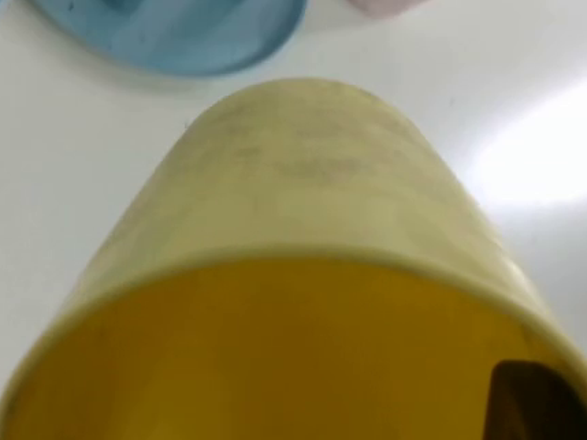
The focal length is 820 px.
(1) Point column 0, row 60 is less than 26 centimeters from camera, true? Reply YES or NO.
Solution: NO
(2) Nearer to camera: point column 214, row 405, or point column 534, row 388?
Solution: point column 534, row 388
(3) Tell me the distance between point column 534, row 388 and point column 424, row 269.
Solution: 2.9 centimeters
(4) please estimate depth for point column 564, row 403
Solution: 9.9 centimeters
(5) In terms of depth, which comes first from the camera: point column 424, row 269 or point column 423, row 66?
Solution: point column 424, row 269
